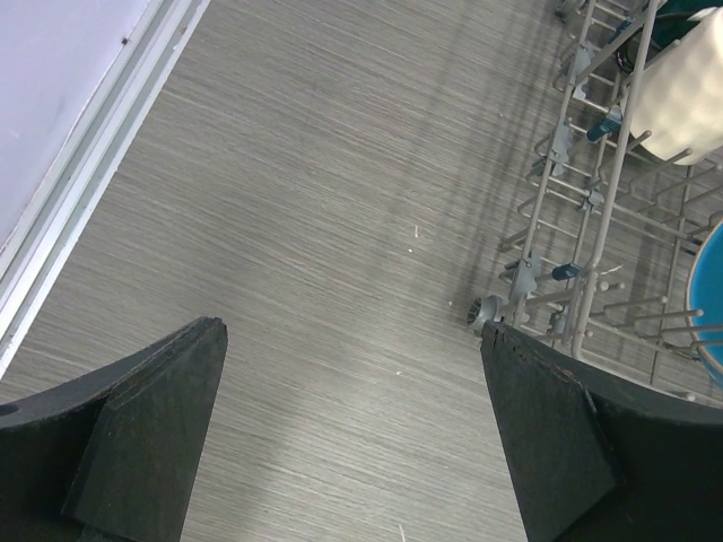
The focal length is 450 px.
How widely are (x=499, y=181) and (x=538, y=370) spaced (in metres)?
0.324

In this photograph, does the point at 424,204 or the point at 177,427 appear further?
the point at 424,204

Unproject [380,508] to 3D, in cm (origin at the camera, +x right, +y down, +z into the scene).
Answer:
(1.3, 17.8, 33.2)

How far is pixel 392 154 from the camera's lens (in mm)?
385

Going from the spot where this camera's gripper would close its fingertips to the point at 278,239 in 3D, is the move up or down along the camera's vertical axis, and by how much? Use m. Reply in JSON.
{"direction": "up", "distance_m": 0.045}

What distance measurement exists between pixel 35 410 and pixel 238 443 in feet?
0.901

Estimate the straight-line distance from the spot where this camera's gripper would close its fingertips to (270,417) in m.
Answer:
0.213

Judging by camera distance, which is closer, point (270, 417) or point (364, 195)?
point (270, 417)

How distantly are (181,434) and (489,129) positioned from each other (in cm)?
37.7

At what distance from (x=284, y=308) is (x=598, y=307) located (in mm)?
273

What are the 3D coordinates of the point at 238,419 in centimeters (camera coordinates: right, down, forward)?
(-9.2, 10.8, 32.7)

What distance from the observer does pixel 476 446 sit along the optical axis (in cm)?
35.2

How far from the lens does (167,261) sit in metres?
0.339

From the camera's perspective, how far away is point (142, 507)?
0.305ft

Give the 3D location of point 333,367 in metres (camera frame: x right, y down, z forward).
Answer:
(-0.022, 0.073, 0.345)

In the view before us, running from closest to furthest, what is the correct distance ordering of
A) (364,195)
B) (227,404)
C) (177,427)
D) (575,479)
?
(575,479)
(177,427)
(227,404)
(364,195)

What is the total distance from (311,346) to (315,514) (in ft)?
0.404

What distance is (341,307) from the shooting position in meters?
0.354

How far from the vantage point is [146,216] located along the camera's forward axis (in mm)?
342

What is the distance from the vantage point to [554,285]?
0.380 meters

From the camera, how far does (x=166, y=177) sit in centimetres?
35.0

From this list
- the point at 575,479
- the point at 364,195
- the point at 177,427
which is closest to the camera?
the point at 575,479

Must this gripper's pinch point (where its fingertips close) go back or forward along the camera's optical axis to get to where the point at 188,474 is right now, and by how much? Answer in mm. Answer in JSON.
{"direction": "back", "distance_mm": 32}

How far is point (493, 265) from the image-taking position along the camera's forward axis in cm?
38.1

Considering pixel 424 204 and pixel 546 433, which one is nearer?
pixel 546 433

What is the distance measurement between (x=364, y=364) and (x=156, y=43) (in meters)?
0.322

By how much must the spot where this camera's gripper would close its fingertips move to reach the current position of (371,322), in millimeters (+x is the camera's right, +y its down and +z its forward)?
(10, 21, 207)
